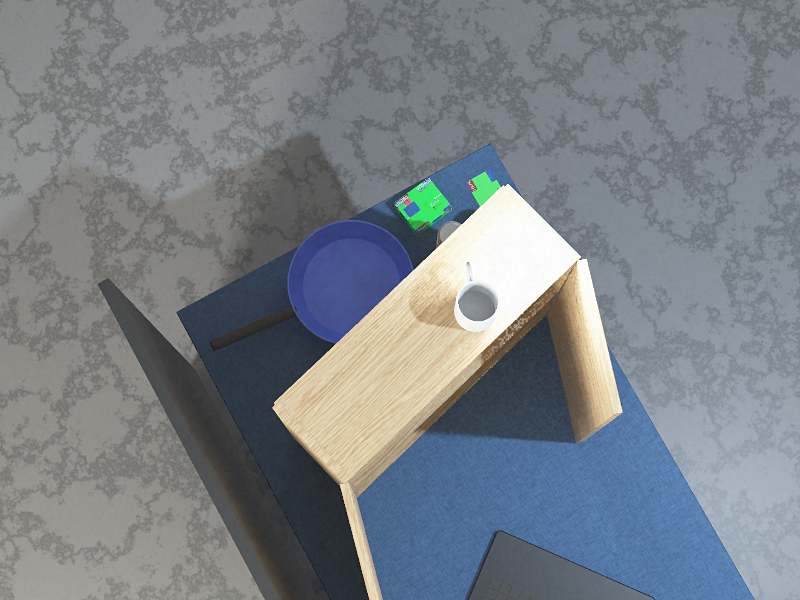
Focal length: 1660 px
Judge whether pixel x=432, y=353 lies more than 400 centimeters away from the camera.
nope
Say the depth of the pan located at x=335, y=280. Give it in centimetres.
316
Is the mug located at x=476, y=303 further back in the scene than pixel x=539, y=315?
nope
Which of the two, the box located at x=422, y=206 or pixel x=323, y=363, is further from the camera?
box located at x=422, y=206
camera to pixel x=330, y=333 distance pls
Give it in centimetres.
313
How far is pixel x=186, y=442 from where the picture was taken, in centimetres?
266
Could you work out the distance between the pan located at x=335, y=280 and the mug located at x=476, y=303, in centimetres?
62
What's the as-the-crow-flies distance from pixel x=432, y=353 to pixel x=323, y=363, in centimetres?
17
